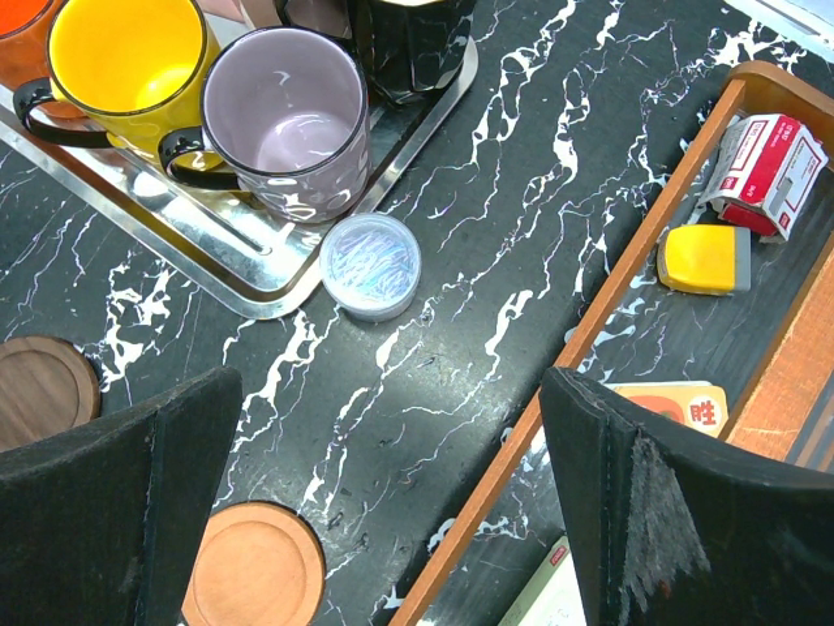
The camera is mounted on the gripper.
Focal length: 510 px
How far must the fingertips go to be at the purple-grey mug, in centimeters? Answer in JSON.

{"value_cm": 24.9}

how far ahead of the gripper tips is the red-and-white box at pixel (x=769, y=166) along its axis
Use centimeters. Answer in JSON.

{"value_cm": 19.5}

Is the target, the red-and-white box, left or right of where the fingers are? Answer in JSON.

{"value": "right"}

